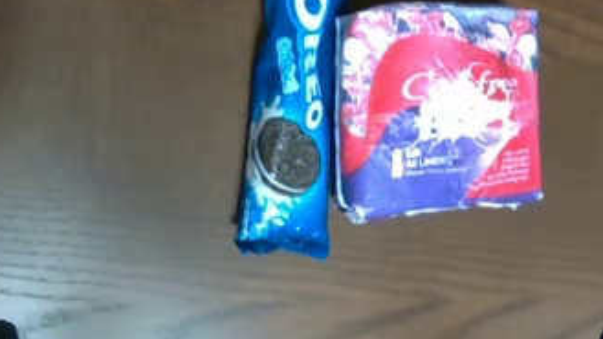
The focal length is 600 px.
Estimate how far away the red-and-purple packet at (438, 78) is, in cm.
34.7
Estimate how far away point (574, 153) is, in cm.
45.0
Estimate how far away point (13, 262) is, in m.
0.328
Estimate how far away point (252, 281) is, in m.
0.375
